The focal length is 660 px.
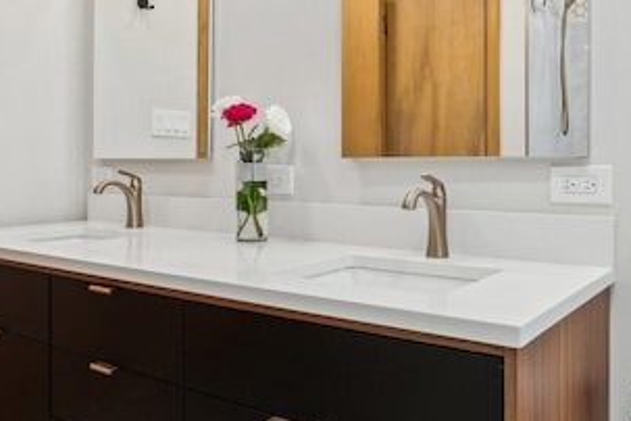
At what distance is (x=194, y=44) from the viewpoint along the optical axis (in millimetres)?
2109

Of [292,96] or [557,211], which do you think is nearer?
[557,211]

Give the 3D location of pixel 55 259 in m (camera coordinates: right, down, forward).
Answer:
(-0.61, 0.11, 1.60)

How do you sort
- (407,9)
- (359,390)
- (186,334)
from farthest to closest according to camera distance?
(407,9) → (186,334) → (359,390)

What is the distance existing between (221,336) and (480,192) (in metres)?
0.68

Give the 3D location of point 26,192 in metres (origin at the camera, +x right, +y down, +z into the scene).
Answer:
(-1.00, -0.07, 2.36)

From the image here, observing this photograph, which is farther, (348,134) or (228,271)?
(348,134)

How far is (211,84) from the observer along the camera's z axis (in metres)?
2.09

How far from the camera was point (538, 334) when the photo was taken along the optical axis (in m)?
0.96

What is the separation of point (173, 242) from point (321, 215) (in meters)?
0.41

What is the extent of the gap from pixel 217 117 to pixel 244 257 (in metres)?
0.66

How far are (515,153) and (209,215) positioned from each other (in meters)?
1.03

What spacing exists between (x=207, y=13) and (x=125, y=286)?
1007 mm

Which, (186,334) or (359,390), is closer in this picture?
(359,390)

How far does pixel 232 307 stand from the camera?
4.08ft

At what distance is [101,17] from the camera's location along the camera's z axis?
2397mm

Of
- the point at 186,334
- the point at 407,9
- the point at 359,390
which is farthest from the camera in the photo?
the point at 407,9

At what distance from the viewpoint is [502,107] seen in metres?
1.49

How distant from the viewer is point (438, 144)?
159 centimetres

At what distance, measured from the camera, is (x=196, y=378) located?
1314mm

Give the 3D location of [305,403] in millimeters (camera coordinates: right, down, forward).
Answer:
(-15, 324, 1140)

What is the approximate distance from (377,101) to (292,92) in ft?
1.01

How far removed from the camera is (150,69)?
224 cm
